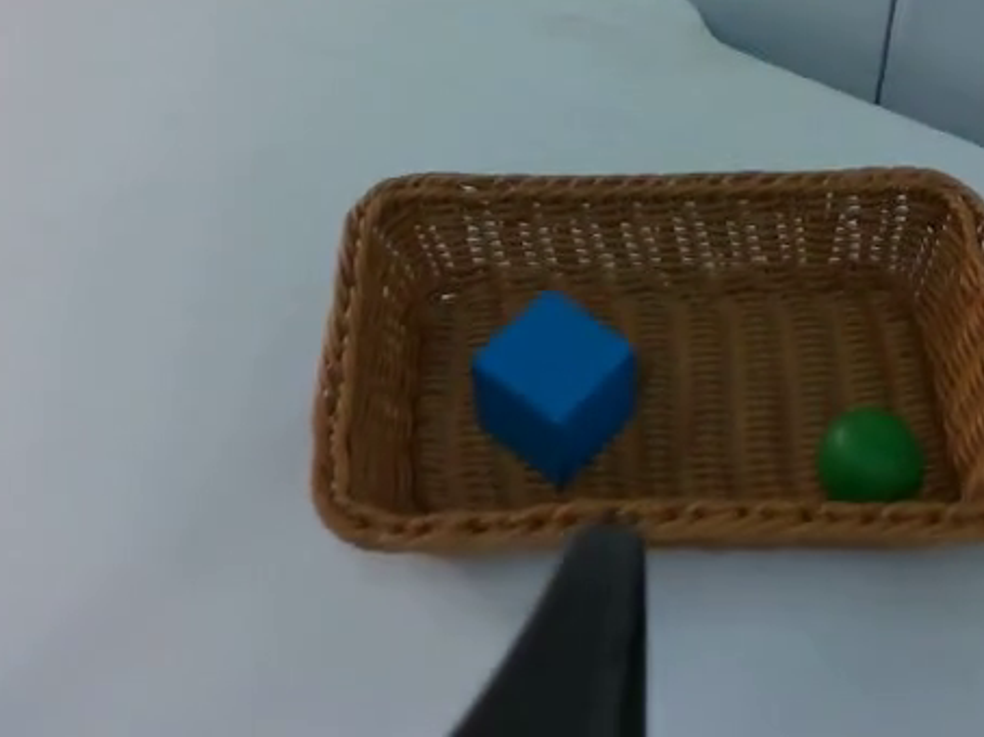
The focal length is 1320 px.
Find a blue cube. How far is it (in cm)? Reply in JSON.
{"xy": [555, 382], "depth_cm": 53.4}
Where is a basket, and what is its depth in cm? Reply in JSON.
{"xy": [354, 347], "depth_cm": 55.7}
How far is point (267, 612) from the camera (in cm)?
54.3
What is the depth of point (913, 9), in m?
0.735
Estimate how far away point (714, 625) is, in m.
0.536
